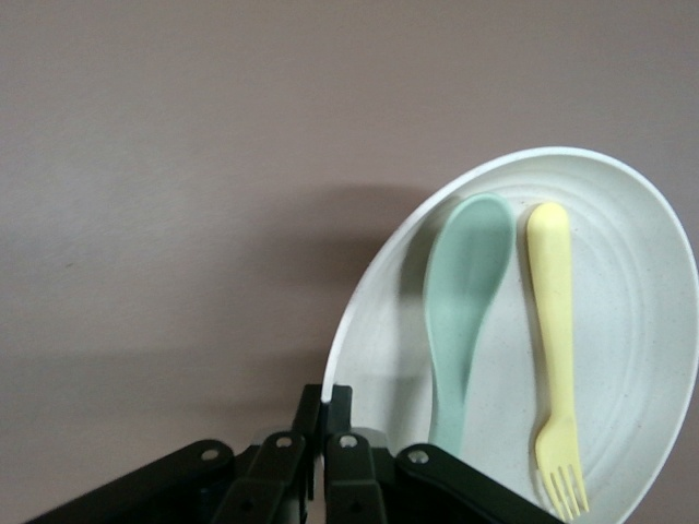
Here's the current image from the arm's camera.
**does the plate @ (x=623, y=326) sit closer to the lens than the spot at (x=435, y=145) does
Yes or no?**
Yes

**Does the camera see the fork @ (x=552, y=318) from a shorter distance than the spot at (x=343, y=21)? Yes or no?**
Yes

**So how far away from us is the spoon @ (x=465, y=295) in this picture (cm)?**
About 18.6 centimetres

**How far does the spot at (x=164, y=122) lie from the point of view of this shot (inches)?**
About 9.0 inches

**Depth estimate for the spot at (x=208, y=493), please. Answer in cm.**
About 10.7 centimetres

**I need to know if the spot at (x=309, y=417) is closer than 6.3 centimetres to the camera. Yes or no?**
No

